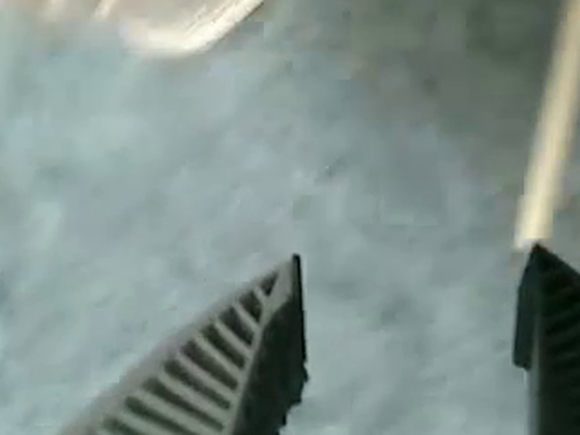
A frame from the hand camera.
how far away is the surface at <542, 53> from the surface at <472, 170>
3.0 cm
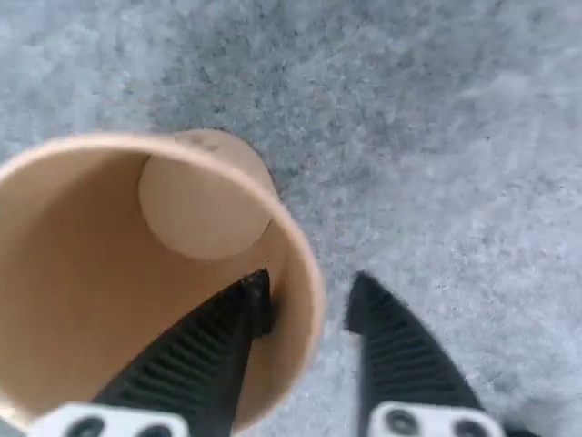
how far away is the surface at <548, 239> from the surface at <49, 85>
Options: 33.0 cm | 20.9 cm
20.9 cm
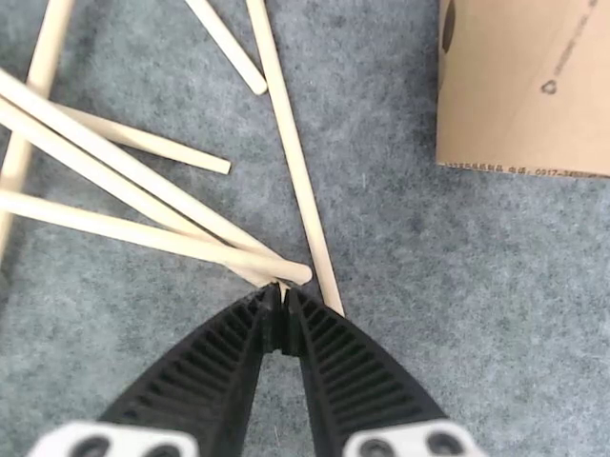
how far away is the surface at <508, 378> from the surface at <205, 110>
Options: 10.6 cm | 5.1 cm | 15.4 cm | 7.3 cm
15.4 cm
